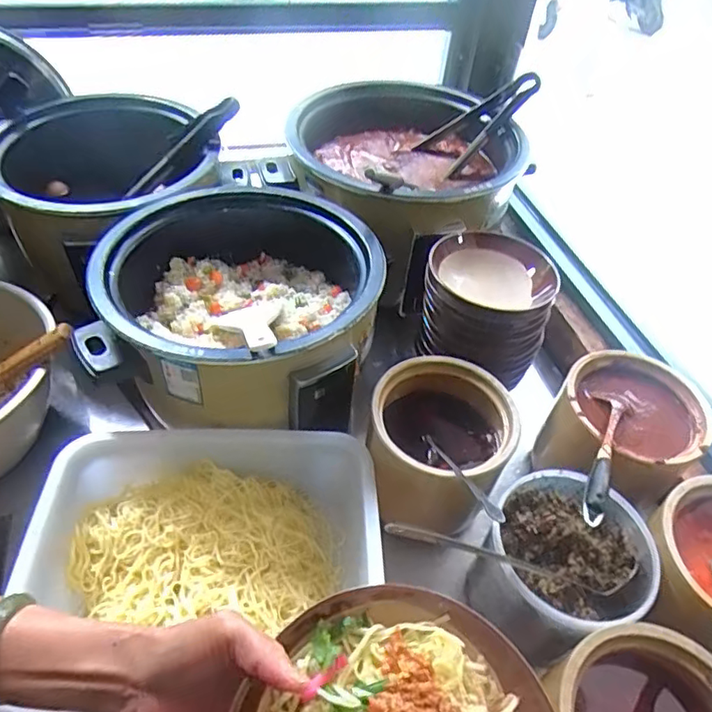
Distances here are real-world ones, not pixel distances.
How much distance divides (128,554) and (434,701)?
0.398m

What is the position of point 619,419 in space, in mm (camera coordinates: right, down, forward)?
(305, 74, 644)

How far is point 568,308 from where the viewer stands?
93.0 centimetres

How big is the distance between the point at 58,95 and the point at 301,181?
1.277 feet

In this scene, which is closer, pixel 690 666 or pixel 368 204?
pixel 690 666

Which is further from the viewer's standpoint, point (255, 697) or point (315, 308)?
point (315, 308)

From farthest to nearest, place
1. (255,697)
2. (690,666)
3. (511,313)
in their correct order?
(511,313) > (690,666) > (255,697)

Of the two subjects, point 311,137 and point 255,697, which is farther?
point 311,137

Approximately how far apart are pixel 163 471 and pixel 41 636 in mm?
316

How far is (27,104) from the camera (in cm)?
85.0

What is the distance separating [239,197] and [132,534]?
1.468ft

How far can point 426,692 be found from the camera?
0.985ft

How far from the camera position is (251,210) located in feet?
2.489

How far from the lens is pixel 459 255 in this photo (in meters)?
0.772

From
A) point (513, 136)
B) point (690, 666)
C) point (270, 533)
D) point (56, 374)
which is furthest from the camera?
point (513, 136)

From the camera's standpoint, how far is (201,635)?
0.317 metres

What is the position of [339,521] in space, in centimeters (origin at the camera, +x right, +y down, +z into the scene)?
(-2.0, 19.7, 66.4)

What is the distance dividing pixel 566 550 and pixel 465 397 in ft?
0.696

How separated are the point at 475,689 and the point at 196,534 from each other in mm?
366

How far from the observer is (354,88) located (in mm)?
936

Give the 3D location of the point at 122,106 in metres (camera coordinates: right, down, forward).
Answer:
(-0.361, -0.385, 0.859)

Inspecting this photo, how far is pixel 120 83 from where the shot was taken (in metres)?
1.106

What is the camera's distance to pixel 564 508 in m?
0.565
